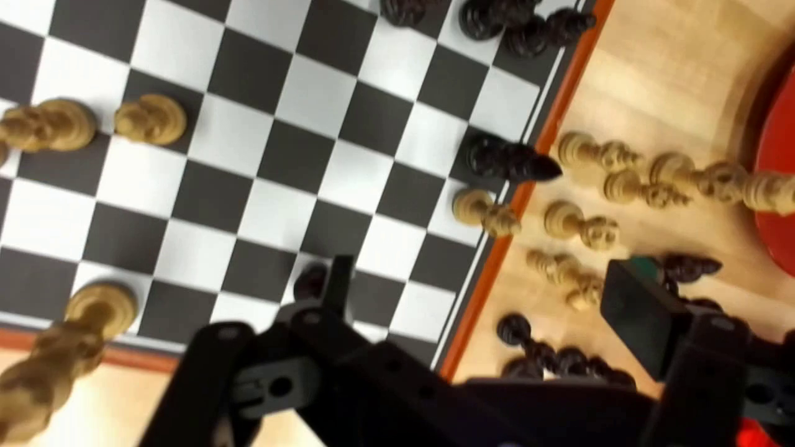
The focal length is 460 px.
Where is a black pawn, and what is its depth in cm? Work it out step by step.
Position in the image: (569, 22)
Opposite edges: (547, 28), (594, 26)
Size in the image = √((594 − 547)² + (28 − 26)²) = 47 px
True size ≈ 2.5 cm
Depth = focal length × true size / size in the image = 460 × 2.5 / 47 = 24.5 cm
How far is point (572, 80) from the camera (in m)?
0.320
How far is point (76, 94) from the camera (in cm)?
24.6
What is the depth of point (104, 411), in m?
0.315
